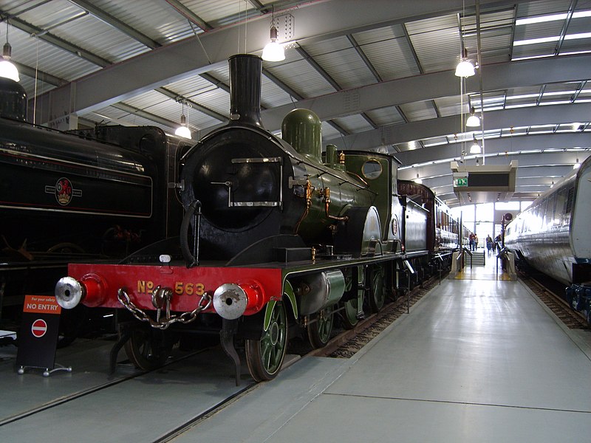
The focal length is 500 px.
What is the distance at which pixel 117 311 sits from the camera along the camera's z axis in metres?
4.34

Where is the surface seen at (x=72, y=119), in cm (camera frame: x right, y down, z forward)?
(-547, -251, 1236)

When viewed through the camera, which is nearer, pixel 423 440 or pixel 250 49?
pixel 423 440

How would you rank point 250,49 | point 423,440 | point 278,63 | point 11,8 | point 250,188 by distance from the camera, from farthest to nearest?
point 278,63
point 250,49
point 11,8
point 250,188
point 423,440

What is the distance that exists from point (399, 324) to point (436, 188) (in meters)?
34.0

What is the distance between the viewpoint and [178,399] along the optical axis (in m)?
3.92

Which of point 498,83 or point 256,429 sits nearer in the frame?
point 256,429

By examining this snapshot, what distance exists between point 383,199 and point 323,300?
4.00 meters

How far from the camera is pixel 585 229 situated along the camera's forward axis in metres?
7.09

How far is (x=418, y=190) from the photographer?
45.9ft

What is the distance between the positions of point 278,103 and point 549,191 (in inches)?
334

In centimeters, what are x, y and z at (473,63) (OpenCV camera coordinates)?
(507, -450, 1434)

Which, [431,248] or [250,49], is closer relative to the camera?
[250,49]

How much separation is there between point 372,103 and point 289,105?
2646 millimetres

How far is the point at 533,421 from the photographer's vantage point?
3.44m

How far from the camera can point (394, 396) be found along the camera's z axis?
155 inches

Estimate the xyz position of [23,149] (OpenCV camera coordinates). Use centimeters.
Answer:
(-263, -70, 487)

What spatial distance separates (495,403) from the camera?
3.82 metres

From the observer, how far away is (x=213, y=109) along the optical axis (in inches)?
615

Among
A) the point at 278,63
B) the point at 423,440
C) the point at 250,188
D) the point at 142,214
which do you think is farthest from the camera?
the point at 278,63

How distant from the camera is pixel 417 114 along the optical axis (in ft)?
63.9

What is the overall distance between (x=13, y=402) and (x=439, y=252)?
13.7 metres

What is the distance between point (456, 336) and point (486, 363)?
140 centimetres
